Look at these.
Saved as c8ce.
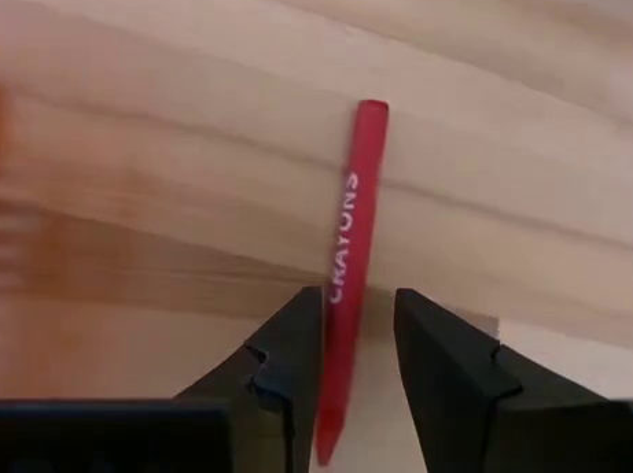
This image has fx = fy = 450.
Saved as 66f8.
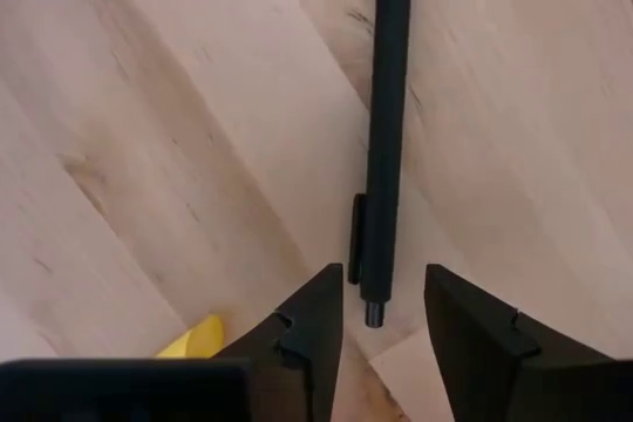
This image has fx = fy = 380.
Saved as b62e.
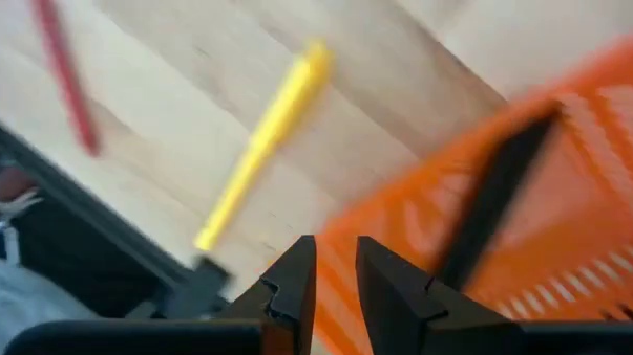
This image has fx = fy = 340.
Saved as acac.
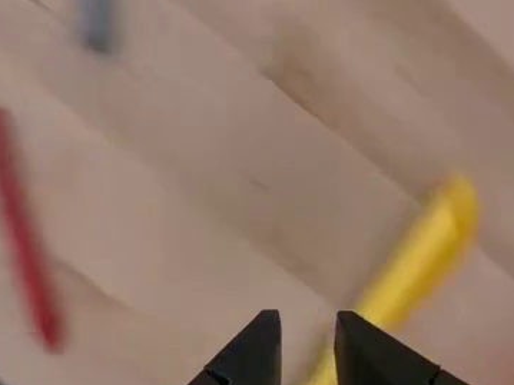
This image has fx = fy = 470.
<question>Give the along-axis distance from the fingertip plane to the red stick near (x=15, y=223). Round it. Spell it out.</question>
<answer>Two inches</answer>
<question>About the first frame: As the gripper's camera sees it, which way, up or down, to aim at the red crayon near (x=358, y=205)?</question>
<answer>Up</answer>
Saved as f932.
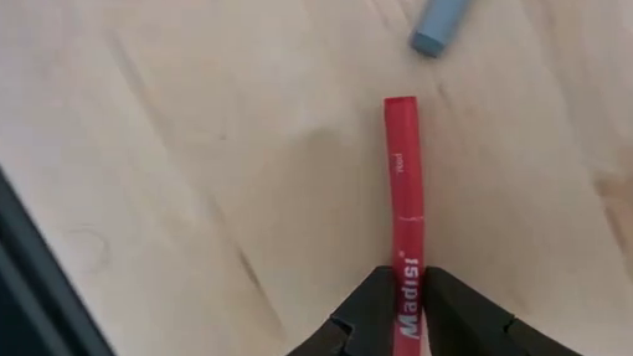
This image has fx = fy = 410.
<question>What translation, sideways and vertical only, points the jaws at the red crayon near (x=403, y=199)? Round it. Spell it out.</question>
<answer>Left by zero inches and up by one inch</answer>
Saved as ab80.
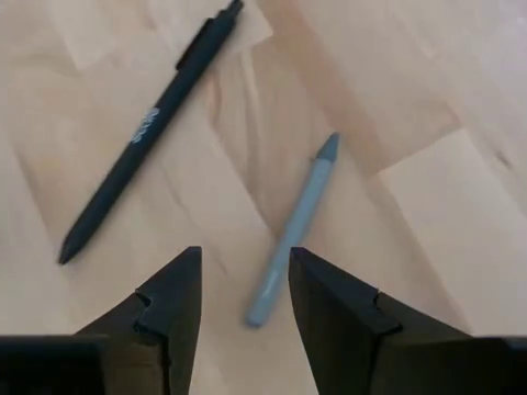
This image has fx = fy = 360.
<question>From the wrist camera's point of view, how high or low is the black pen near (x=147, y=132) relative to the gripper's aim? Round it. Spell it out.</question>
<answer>Up by one inch</answer>
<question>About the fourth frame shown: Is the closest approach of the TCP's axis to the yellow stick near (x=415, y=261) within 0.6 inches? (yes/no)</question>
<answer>No</answer>
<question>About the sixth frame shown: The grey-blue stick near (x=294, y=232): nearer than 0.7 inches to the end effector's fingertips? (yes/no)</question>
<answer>No</answer>
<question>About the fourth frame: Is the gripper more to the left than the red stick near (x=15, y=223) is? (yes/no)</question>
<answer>No</answer>
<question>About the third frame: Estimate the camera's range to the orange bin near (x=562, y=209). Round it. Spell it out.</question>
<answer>Six inches</answer>
